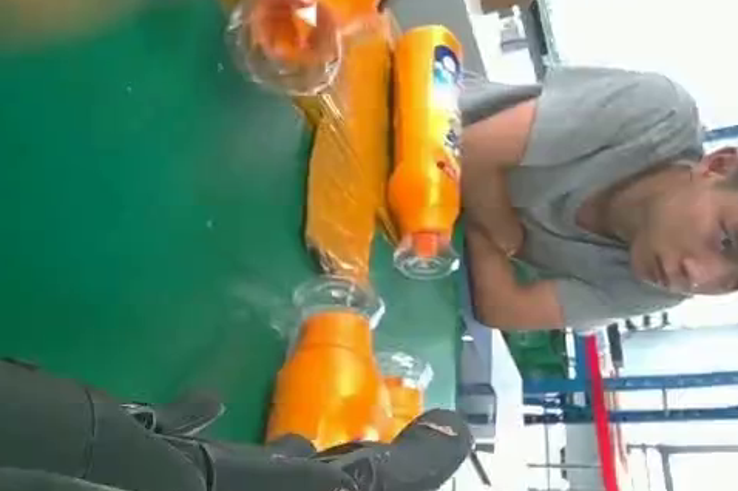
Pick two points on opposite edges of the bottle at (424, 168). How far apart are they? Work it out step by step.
True size ~ 27.3 cm
Endpoints: (422, 278), (427, 27)
Size in pixels = sqrt((427 - 422)**2 + (278 - 27)**2) = 251 px
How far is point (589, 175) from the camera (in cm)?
87.0
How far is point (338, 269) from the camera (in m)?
0.534
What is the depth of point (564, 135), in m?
0.872
